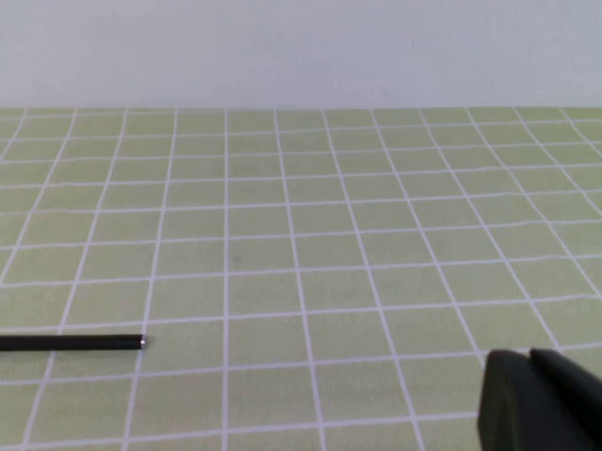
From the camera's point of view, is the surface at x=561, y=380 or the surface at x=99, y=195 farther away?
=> The surface at x=99, y=195
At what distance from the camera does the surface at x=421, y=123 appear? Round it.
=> 56 cm
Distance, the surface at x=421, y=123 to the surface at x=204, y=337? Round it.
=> 33 cm
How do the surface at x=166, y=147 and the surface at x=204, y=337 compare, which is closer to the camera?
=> The surface at x=204, y=337
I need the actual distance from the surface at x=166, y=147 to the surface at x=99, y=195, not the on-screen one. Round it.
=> 8 cm
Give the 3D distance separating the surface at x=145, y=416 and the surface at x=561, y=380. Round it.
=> 24 cm
